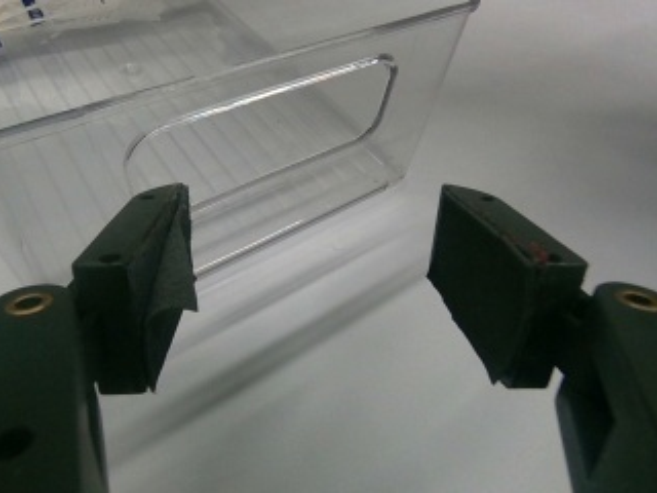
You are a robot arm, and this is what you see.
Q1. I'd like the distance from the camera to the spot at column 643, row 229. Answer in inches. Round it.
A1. Approximately 8 in

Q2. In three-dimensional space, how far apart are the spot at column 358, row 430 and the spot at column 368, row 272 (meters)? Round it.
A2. Approximately 0.06 m

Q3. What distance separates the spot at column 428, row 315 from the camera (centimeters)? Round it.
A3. Approximately 16 cm

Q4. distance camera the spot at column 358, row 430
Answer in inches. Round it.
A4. Approximately 5 in

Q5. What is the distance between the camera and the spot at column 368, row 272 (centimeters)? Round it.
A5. Approximately 17 cm

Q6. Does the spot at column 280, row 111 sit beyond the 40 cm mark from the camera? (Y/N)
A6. N

